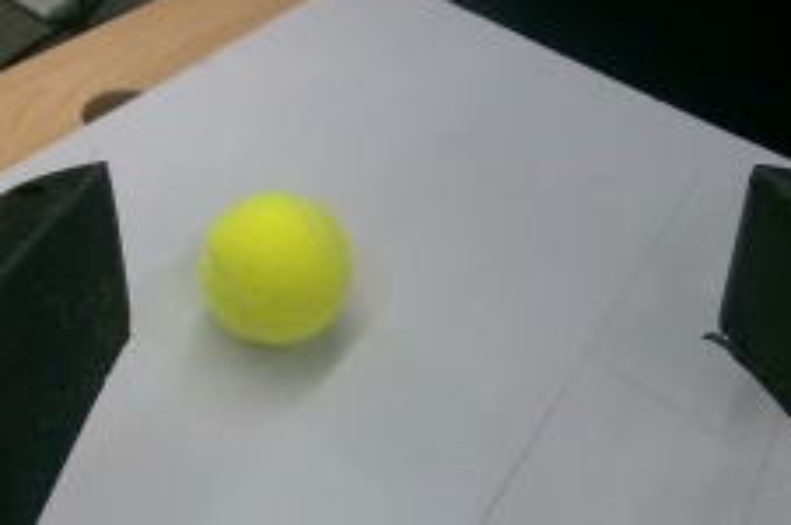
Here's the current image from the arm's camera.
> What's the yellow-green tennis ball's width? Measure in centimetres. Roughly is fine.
Approx. 6 cm.
